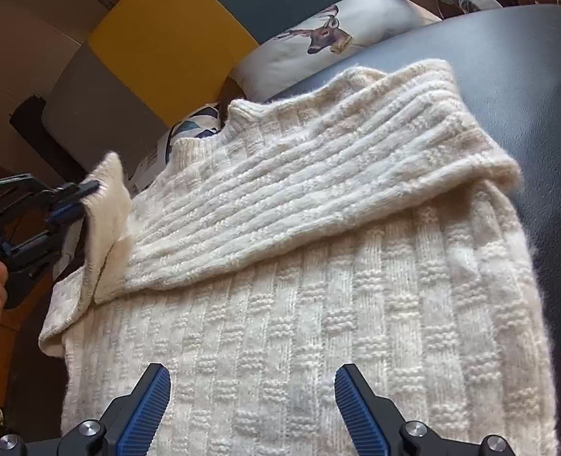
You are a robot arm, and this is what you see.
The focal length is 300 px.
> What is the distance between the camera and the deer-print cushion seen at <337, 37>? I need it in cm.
I'd say 56 cm.
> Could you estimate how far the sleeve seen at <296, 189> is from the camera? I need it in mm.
It's 208 mm away.
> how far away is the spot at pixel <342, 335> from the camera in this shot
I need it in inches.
I'd estimate 5 in.
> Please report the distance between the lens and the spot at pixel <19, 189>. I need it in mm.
Approximately 182 mm.
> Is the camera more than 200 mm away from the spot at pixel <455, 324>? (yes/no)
No
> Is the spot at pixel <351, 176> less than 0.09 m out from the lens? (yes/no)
No
